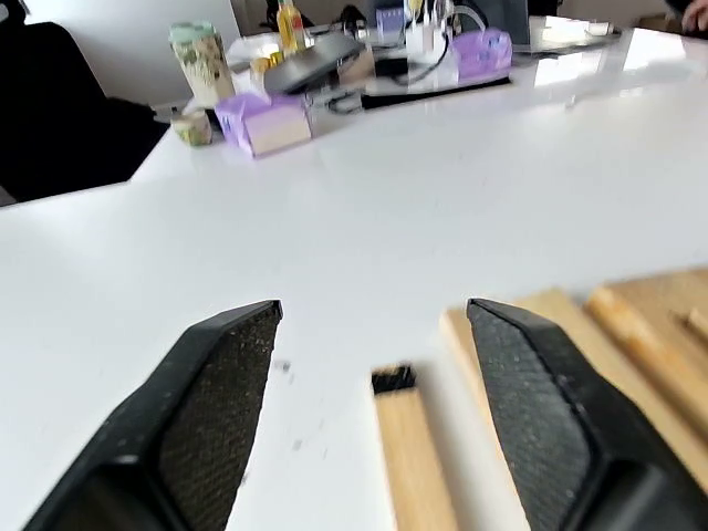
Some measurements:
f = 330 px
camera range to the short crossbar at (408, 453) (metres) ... 0.158
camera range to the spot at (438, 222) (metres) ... 0.304
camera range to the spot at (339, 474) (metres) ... 0.160
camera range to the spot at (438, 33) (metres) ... 0.743
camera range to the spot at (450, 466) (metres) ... 0.158
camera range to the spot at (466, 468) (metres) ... 0.156
